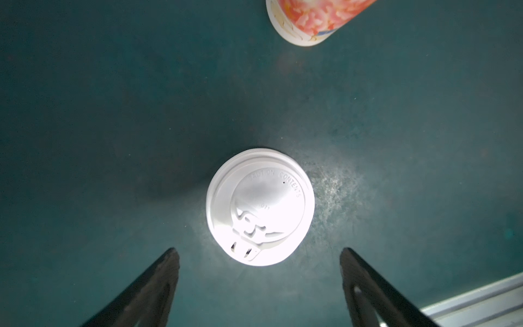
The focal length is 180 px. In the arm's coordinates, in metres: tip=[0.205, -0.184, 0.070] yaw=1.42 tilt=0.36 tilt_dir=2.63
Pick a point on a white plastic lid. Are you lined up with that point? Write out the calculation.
White plastic lid: at (260, 194)
Going straight down, the gripper lands at: (250, 218)
Gap right in the image ≈ 0.007 m
Gap up in the image ≈ 0.017 m
Image right, in the arm's axes = (cos(yaw), sin(yaw)) = (cos(1.42), sin(1.42)) = (0.150, 0.989)
Image up, in the arm's axes = (-sin(yaw), cos(yaw)) = (-0.989, 0.150)
Move = gap right × image right + gap up × image up = 0.007 × (0.150, 0.989) + 0.017 × (-0.989, 0.150) = (-0.016, 0.009) m
Target = tip + move = (0.205, -0.184) + (-0.016, 0.009) = (0.189, -0.175) m
Distance to move = √((-0.016)² + 0.009²) = 0.018 m
Lined up (within 0.02 m)? 0.018 < 0.02, so yes
